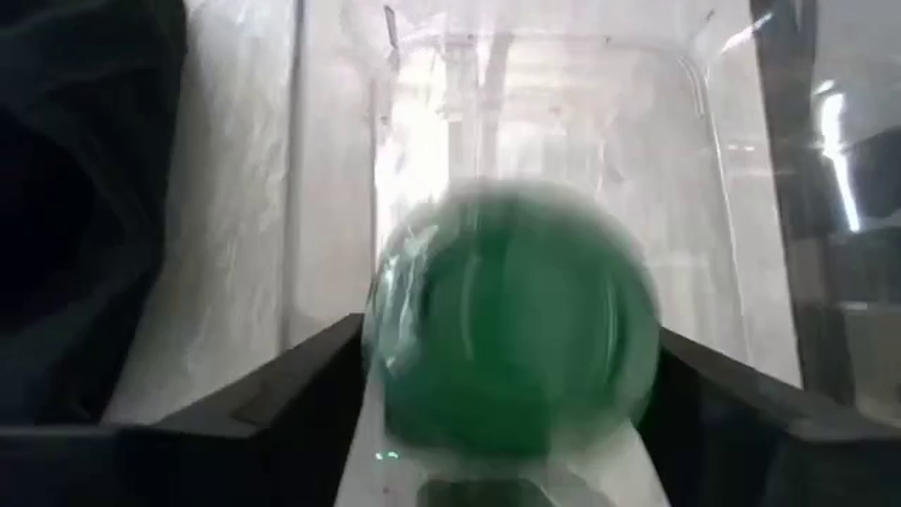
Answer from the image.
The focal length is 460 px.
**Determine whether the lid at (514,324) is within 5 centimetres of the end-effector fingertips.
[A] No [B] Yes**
[B]

